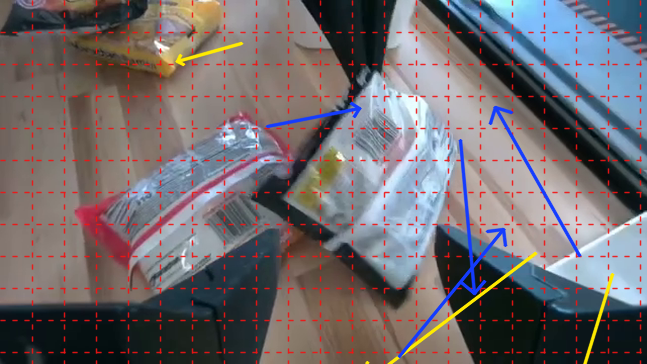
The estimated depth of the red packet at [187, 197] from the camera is 22.0 centimeters.
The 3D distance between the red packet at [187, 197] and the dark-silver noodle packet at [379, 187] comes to 12.9 centimeters.
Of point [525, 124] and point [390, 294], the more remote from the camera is point [525, 124].
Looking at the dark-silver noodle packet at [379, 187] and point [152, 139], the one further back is point [152, 139].
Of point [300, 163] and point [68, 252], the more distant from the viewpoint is point [68, 252].
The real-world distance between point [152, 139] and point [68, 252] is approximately 11.0 centimeters.
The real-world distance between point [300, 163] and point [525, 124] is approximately 23.9 centimeters.
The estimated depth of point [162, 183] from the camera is 22.8 centimeters.
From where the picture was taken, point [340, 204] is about 20.8 centimeters away.
